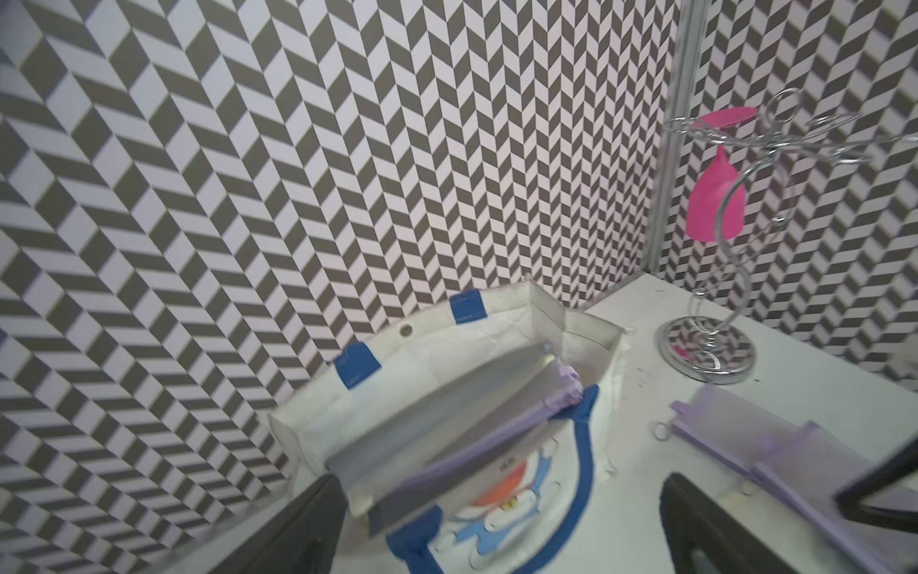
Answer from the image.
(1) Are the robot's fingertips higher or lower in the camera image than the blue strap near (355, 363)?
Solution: Lower.
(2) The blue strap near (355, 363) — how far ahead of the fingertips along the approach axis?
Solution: 8.9in.
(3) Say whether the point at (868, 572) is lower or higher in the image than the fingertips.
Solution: Lower.
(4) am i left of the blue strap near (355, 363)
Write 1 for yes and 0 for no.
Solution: 0
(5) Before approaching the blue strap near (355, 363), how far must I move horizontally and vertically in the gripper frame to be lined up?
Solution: 5.3in left, 5.3in down.
